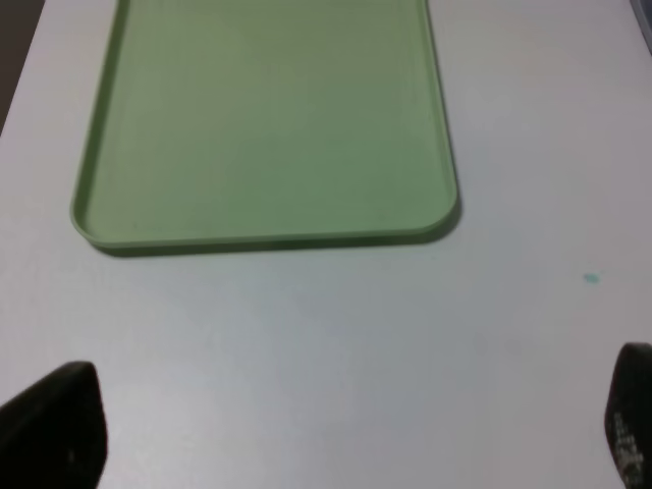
Compared with the tray at pixel (x=266, y=241), is point (x=497, y=414) closer to the camera? Answer: yes
